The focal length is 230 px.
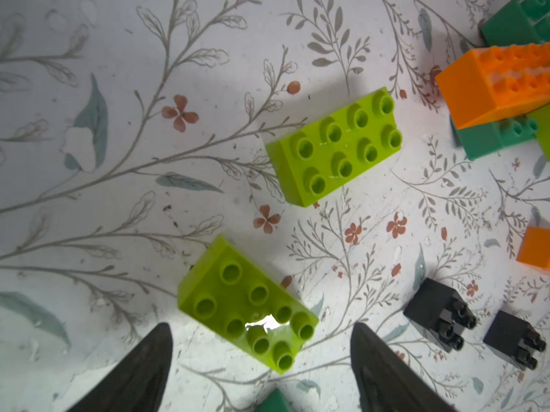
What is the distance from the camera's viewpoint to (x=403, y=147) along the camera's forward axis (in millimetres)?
145

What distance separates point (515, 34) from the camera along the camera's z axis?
146mm

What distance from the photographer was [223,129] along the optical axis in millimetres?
104

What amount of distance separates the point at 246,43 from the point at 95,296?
4.81 inches

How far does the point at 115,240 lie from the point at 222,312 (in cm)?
5.3

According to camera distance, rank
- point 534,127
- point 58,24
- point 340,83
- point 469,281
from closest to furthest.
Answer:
point 58,24
point 340,83
point 534,127
point 469,281

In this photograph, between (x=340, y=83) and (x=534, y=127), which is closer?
(x=340, y=83)

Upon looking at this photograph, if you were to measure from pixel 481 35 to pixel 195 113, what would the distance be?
0.194 m

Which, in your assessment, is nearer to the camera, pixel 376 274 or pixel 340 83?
pixel 340 83

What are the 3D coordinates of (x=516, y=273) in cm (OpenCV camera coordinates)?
(20.9, 5.5, 21.1)

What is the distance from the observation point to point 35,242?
0.274 feet

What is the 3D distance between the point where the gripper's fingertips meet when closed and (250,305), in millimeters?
12

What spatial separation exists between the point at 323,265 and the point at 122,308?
0.100m

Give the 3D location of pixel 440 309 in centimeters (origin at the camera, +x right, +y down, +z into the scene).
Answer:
(10.4, 6.2, 15.2)

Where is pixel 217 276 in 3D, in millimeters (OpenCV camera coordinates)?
(-24, 27, 93)

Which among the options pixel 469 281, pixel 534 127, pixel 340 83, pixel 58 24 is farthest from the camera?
pixel 469 281

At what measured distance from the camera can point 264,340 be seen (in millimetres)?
103

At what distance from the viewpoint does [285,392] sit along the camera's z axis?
0.439ft

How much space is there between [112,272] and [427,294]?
186 millimetres

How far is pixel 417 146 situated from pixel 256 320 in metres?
0.137

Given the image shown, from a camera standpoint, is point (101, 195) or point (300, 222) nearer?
point (101, 195)

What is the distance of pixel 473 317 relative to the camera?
0.514ft

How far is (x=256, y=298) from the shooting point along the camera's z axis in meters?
0.100

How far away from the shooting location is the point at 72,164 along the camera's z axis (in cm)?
8.5

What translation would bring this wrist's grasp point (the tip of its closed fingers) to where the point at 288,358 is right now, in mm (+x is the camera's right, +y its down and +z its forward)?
(11, 18, 13)

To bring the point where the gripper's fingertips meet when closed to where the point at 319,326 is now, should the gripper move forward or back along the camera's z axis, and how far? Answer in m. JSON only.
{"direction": "forward", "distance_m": 0.041}

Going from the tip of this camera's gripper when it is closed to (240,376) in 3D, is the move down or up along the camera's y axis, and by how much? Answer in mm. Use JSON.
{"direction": "down", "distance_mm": 35}
